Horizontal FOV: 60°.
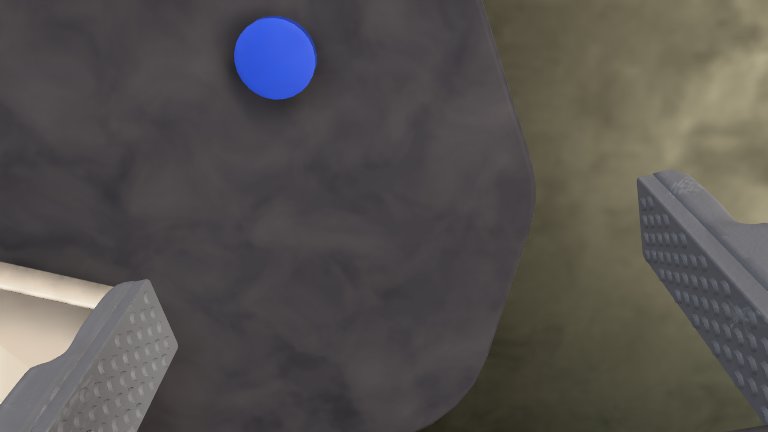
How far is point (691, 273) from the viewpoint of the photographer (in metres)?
0.119

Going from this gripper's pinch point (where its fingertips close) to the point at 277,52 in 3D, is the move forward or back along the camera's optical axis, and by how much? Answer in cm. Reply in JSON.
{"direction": "forward", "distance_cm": 20.5}

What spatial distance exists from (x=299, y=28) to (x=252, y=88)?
1.67 inches

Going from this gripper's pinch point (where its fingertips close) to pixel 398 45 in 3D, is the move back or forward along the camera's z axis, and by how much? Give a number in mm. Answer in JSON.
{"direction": "forward", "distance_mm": 212}

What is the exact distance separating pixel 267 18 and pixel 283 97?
1.69 inches

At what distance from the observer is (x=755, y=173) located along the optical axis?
0.467 m

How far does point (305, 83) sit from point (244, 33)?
0.135ft

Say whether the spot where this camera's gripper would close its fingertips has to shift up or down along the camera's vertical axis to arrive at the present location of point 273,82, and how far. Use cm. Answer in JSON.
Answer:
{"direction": "up", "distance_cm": 8.5}

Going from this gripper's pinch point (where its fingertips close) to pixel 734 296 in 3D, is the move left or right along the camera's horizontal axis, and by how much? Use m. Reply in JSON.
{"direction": "right", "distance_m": 0.052}

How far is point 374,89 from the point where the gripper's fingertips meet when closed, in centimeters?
23.7

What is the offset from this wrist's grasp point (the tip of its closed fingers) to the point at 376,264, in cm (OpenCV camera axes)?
(-0.7, 1.9, 26.9)

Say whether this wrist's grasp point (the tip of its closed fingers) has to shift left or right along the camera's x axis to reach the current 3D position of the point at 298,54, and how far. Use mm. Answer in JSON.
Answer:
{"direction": "left", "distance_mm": 48}

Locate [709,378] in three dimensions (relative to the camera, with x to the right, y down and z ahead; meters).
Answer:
(0.266, 0.133, 0.542)

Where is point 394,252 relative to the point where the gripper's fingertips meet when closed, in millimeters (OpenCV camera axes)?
(5, 11, 265)

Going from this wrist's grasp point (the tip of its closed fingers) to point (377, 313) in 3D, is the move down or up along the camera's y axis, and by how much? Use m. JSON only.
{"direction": "down", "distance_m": 0.053}

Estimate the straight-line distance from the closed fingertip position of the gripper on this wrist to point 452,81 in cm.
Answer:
23.9

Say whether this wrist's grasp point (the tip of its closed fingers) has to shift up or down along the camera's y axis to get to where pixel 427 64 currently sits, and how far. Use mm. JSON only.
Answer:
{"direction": "up", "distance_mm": 96}

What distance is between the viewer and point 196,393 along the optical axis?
18.35 inches

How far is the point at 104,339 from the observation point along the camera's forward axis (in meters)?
0.132

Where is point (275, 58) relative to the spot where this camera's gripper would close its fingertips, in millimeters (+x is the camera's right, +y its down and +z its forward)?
(-61, -97, 207)
